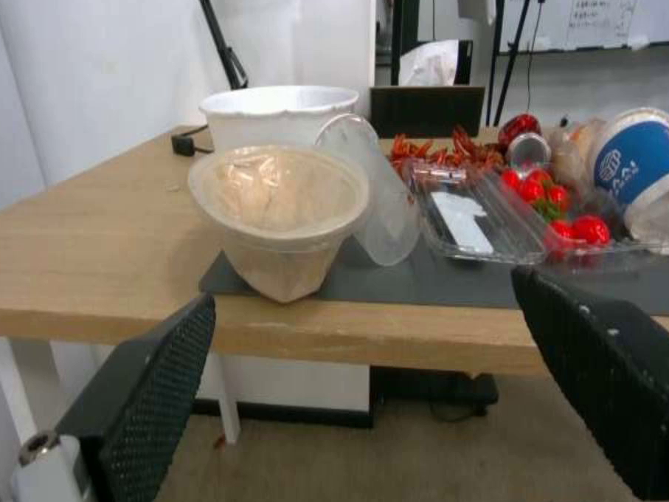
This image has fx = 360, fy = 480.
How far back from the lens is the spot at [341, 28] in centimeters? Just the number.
74.2

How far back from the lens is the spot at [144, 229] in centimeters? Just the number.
40.2

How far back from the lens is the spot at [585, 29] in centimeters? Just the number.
223.6

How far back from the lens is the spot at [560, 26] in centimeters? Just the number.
223.7

